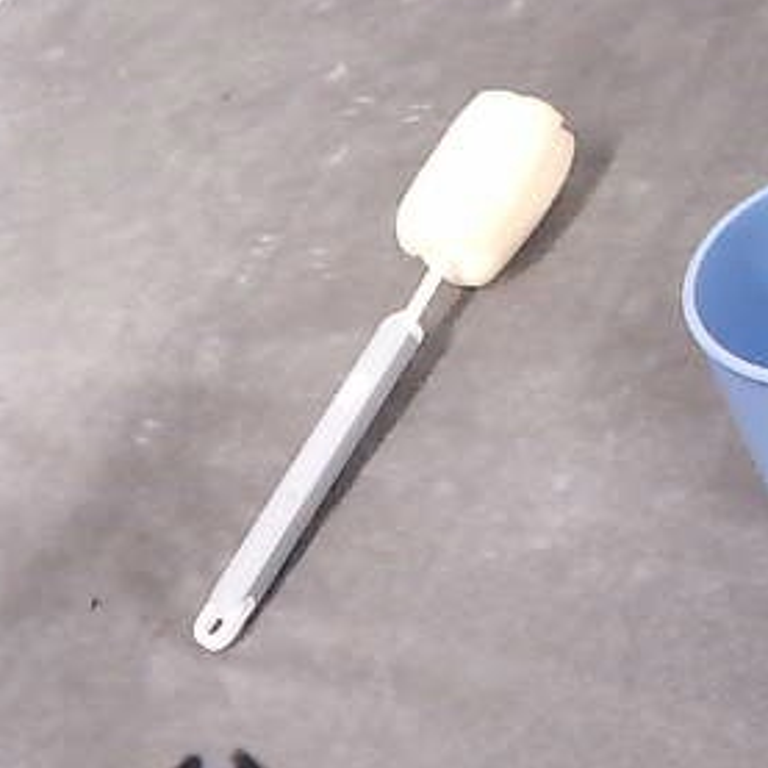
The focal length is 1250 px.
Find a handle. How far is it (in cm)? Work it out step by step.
Location: (262, 555)
Opposite edges: (206, 644), (414, 307)
Size in the image = sqrt((414 - 206)**2 + (644 - 307)**2) = 396 px
Physical size ~ 16.4 cm
Distance = focal length * physical size / size in the image = 1250 * 16.4 / 396 = 51.8 cm
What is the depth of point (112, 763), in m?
0.473
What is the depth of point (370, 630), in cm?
45.4
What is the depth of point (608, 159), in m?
0.547
